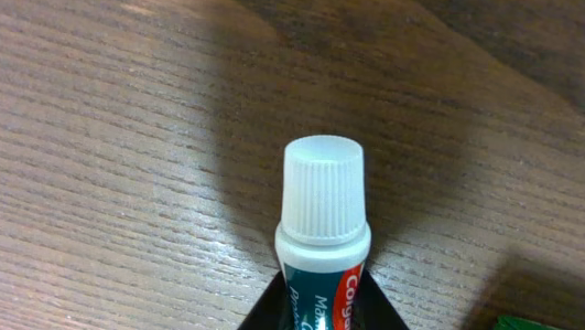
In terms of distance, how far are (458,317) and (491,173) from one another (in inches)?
1.81

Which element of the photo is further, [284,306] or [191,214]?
[191,214]

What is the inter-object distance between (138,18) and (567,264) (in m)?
0.12

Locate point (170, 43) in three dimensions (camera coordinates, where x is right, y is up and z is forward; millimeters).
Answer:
(-27, 27, 80)

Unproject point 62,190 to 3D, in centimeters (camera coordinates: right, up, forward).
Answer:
(-6.1, -0.7, 9.9)

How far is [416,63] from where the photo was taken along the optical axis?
0.08 metres

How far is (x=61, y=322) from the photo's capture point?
0.12 meters

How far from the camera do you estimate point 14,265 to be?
111 mm

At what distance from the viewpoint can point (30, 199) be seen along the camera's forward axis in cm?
10.1

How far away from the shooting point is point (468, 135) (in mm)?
80

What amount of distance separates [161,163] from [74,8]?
0.04 meters

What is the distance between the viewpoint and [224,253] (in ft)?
0.33

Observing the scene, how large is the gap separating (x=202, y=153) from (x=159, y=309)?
0.06 m

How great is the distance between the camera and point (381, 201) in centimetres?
8.9

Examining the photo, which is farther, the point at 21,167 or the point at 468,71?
the point at 21,167

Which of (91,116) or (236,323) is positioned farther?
(236,323)

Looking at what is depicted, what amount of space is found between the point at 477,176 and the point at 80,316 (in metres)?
0.12

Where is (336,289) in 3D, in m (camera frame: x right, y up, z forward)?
(0.009, -0.026, 0.075)

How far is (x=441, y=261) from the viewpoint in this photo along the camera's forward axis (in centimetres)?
9.5

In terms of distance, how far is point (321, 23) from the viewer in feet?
0.25

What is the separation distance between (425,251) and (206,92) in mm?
69
